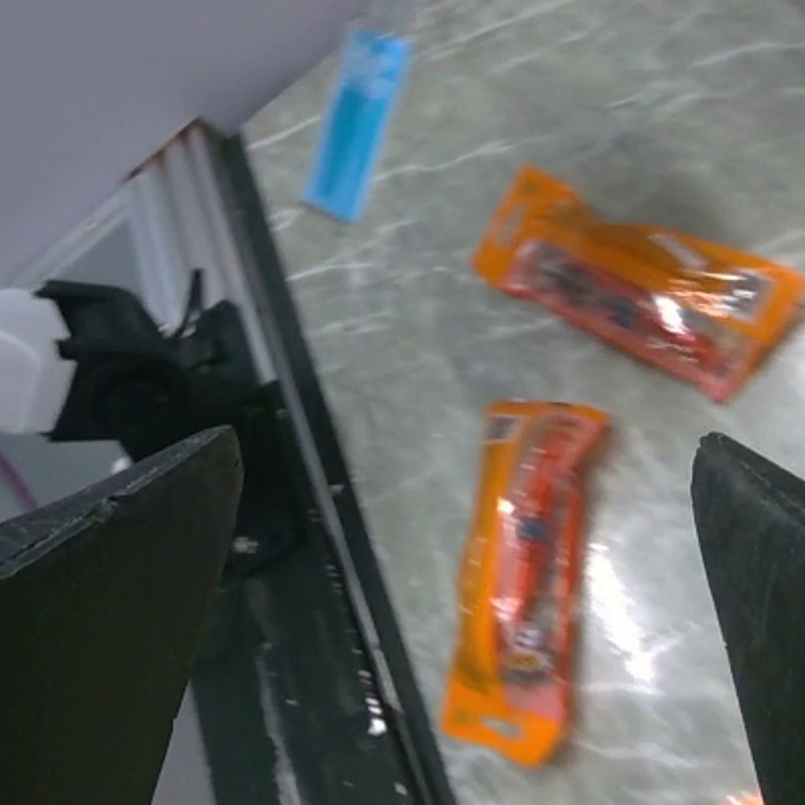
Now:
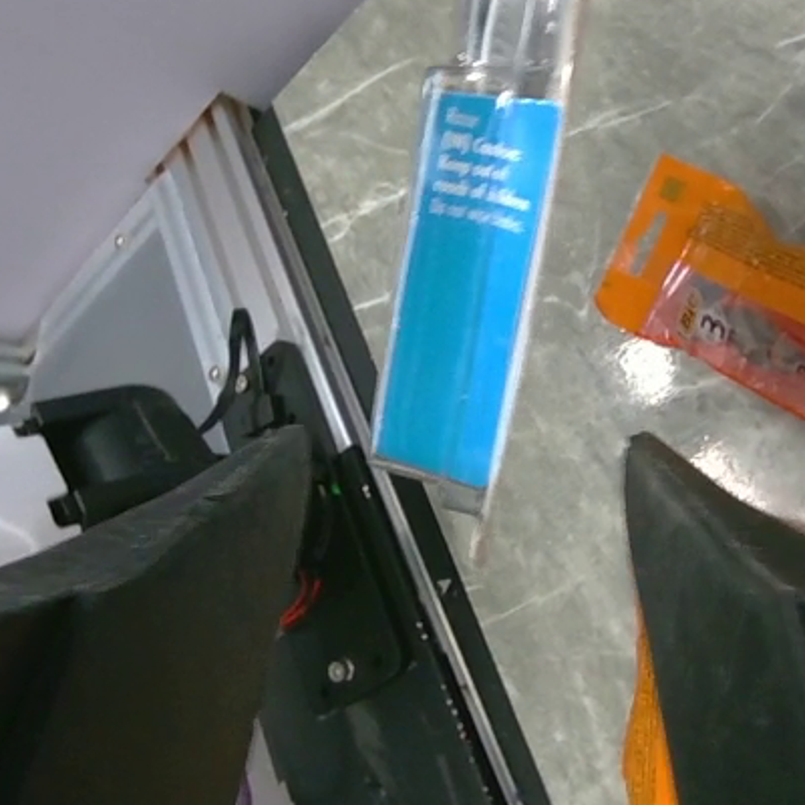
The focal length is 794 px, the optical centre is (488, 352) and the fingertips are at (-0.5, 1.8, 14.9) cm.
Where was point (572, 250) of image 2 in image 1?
[461, 235]
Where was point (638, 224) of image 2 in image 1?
[506, 210]
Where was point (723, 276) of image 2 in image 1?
[557, 242]
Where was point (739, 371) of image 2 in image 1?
[564, 308]
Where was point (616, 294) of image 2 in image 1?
[488, 259]
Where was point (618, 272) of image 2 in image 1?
[491, 244]
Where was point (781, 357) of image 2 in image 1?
[591, 296]
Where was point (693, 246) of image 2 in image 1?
[540, 224]
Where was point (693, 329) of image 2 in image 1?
[535, 278]
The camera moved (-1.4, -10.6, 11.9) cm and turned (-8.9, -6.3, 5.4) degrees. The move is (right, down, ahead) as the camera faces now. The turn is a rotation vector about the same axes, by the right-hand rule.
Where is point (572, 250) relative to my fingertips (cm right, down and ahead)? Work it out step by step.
In image 1: (461, 235)
Lens distortion: small
Corrected for the turn = (461, 235) rotated by (8.9, 6.3, -5.4) degrees = (532, 104)
Disparity in y = 104 − 250 = -146 px
Pixels from centre = 104 − 352 = -248 px
Depth = (focal length × move down − pixels from centre × move ahead) / disparity = (794 × (-10.6) − (-248) × 11.9) / (-146) = (-8416.4 − (-2951.2)) / (-146) = -5465.2 / (-146) = 37.4 cm
Right of the camera = (x − centre x) × depth / focal length = (572 − 488) × 37.4 / 794 = 4.0 cm
Down from the camera = (y − centre y) × depth / focal length = (250 − 352) × 37.4 / 794 = -4.8 cm
Offset = (right, down, depth) − fingertips = (4.0, -4.8, 37.4) − (-0.5, 1.8, 14.9) = (4.5, -6.6, 22.5) cm
Would the fingertips close on that exact spot? no
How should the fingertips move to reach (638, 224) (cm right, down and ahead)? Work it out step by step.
In image 1: (506, 210)
Lens distortion: small
Corrected for the turn = (506, 210) rotated by (8.9, 6.3, -5.4) degrees = (576, 71)
Disparity in y = 71 − 224 = -153 px
Pixels from centre = 71 − 352 = -281 px
Depth = (focal length × move down − pixels from centre × move ahead) / disparity = (794 × (-10.6) − (-281) × 11.9) / (-153) = (-8416.4 − (-3343.9)) / (-153) = -5072.5 / (-153) = 33.2 cm
Right of the camera = (x − centre x) × depth / focal length = (638 − 488) × 33.2 / 794 = 6.3 cm
Down from the camera = (y − centre y) × depth / focal length = (224 − 352) × 33.2 / 794 = -5.4 cm
Offset = (right, down, depth) − fingertips = (6.3, -5.4, 33.2) − (-0.5, 1.8, 14.9) = (6.8, -7.2, 18.3) cm
Would the fingertips close on that exact spot? no
